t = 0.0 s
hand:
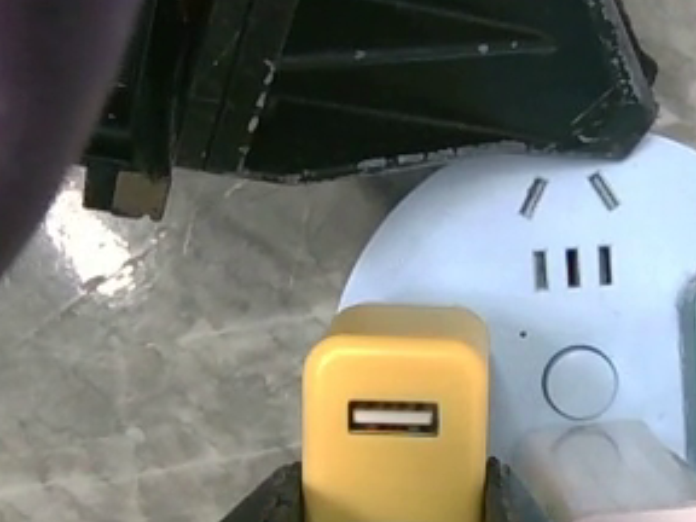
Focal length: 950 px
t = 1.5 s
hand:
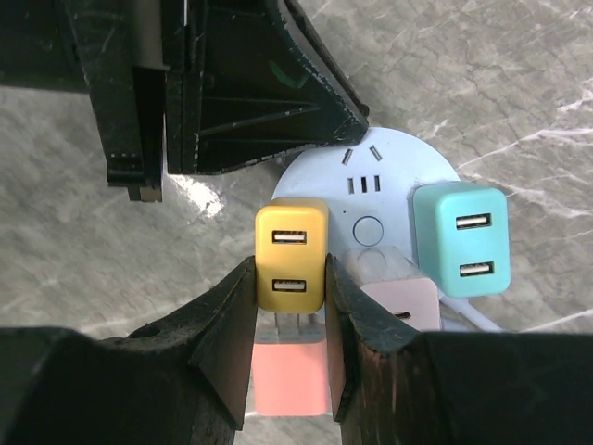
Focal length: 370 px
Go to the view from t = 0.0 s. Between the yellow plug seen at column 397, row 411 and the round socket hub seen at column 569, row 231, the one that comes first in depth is the yellow plug.
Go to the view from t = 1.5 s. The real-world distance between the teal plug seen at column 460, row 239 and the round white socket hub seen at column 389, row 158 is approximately 2.2 inches.
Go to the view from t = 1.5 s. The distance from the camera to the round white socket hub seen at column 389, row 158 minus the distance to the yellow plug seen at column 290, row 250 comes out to 1.5 inches.
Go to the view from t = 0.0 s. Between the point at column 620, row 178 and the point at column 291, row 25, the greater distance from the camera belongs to the point at column 620, row 178.
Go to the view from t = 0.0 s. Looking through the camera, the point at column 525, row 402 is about 7.3 inches away.
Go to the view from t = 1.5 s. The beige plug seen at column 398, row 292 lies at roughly 4.9 inches from the camera.
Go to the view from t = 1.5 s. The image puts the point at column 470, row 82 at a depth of 7.6 inches.
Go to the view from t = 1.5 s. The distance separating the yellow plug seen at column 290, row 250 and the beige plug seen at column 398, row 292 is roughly 1.6 inches.
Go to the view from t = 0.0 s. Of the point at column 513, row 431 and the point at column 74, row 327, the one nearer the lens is the point at column 513, row 431.
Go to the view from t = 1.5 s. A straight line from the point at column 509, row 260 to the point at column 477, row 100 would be 4.0 inches long.
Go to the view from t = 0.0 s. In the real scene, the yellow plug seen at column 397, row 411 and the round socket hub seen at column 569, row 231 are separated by 2.8 inches, point to point.
